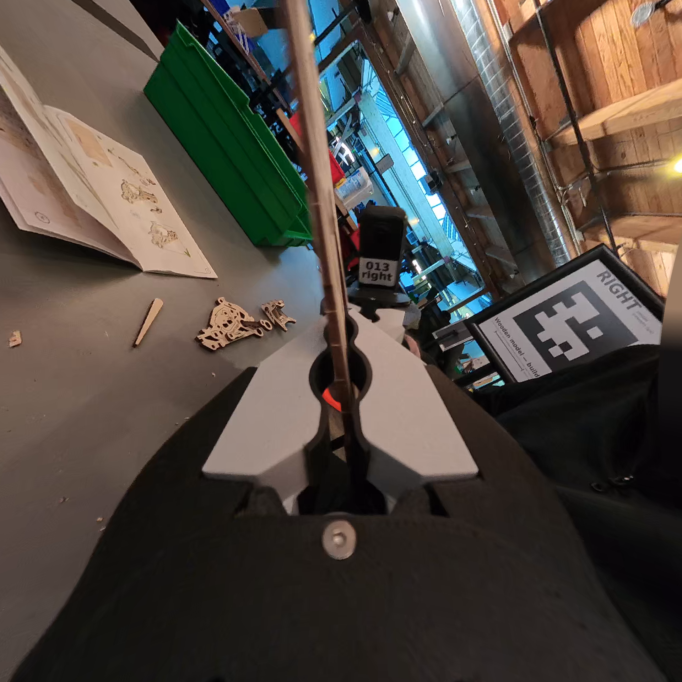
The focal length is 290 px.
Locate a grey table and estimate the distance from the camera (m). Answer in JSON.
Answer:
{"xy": [92, 387], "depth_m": 0.158}

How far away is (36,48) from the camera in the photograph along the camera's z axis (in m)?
0.269

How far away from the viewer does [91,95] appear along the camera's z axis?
0.304 m

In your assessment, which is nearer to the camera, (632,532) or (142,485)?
(142,485)

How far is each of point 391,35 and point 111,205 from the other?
279.94 inches

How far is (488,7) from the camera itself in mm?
2774

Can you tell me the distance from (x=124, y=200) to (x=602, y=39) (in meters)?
4.345

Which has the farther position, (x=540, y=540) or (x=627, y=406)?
(x=627, y=406)

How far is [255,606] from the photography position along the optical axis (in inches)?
1.65

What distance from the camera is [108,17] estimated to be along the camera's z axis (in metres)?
0.461

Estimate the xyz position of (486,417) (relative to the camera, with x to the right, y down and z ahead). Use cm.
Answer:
(3.9, 2.0, 7.6)

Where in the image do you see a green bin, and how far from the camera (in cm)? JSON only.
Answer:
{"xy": [228, 147], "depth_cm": 41.7}

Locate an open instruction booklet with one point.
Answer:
(92, 191)

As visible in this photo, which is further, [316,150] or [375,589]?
[316,150]

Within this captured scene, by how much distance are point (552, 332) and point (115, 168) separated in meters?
0.758

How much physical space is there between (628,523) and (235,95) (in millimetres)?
783

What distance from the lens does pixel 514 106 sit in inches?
118.06

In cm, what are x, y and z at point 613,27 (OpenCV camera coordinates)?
(235.8, -270.9, 247.5)

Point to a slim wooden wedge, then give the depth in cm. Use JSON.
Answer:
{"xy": [147, 321], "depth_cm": 20.8}

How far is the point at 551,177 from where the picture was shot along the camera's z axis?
3342mm

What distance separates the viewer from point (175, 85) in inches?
15.87
